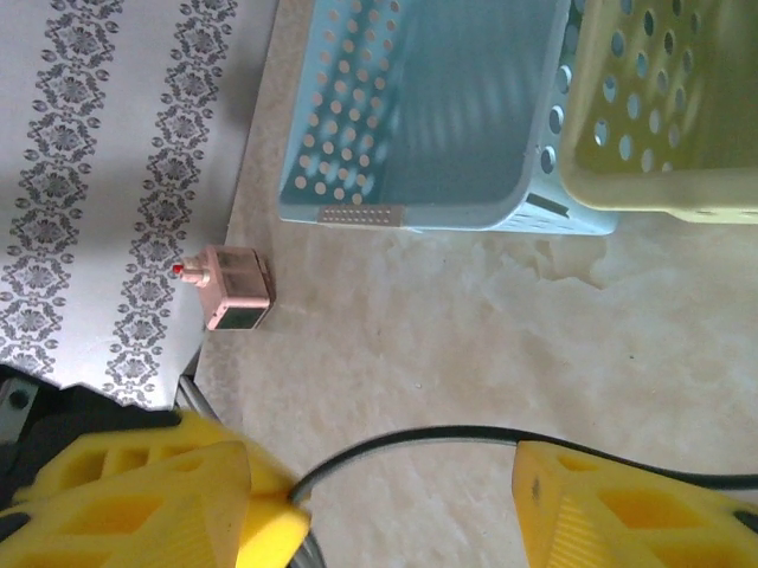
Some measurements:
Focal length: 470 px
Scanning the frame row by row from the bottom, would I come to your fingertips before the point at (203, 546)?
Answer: No.
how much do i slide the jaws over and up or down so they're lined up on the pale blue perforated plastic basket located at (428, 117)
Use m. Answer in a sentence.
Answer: Aiming the tool tip at the pale blue perforated plastic basket without moving forward requires 0.036 m to the right and 0.038 m up.
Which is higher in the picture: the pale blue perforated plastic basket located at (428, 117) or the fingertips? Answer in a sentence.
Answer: The pale blue perforated plastic basket located at (428, 117) is higher in the picture.
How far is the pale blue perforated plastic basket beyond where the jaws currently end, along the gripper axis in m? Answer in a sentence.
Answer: Measured along the approach axis, the fingertips are short of the pale blue perforated plastic basket by 0.284 m.
